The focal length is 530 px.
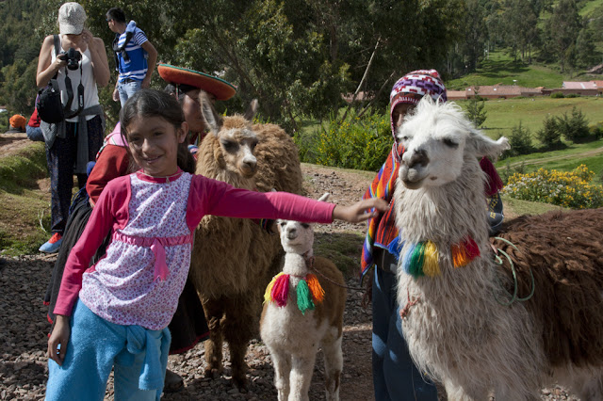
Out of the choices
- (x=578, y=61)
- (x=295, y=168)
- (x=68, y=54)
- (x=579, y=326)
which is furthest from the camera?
(x=578, y=61)

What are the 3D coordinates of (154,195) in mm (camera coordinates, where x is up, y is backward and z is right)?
(20, -2021, -564)

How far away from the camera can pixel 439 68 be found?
74.0 ft

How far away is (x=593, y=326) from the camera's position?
2488mm

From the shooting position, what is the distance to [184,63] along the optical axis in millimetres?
16344

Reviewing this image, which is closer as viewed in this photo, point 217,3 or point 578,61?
point 217,3

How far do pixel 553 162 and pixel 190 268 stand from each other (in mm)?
32370

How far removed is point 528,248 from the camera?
255cm

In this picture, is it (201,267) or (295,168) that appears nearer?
(201,267)

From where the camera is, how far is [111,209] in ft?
6.64

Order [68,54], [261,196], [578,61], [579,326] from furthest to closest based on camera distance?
[578,61] → [68,54] → [579,326] → [261,196]

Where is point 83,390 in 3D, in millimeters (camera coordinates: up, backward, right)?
(-685, -1908, -788)

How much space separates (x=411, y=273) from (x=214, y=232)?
1597mm

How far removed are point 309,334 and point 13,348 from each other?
232cm

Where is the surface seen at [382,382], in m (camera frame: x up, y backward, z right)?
(-0.95, -2.77, 0.43)

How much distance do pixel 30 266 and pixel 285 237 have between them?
3523 mm

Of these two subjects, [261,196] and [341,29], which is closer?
[261,196]

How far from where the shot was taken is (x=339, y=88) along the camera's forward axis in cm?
1581

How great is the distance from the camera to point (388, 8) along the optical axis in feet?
55.0

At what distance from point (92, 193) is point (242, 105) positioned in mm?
16543

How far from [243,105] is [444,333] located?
1804 cm

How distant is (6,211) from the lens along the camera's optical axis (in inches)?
246

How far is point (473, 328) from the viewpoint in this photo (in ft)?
7.47
